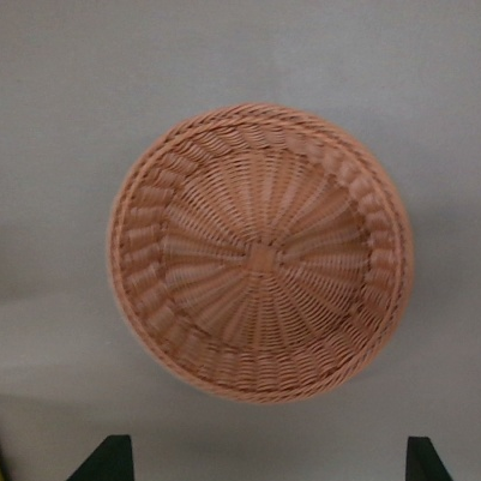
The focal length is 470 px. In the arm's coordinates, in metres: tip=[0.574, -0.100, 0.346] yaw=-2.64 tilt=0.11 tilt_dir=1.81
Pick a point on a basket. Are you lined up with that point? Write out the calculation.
Basket: at (260, 263)
Where the gripper would land: (303, 257)
Error right in the image ≈ -0.045 m
Error up in the image ≈ -0.006 m
Image right, in the arm's axes = (cos(yaw), sin(yaw)) = (cos(-2.64), sin(-2.64)) = (-0.877, -0.481)
Image up, in the arm's axes = (-sin(yaw), cos(yaw)) = (0.481, -0.877)
Move = error right * image right + error up * image up = -0.045 * (-0.877, -0.481) + (-0.006) * (0.481, -0.877) = (0.037, 0.027) m
Goal = tip + move = (0.574, -0.100) + (0.037, 0.027) = (0.611, -0.073) m
Distance to move = sqrt(0.037^2 + 0.027^2) = 0.046 m
Lined up (within 0.02 m)? 0.046 >= 0.02, so no
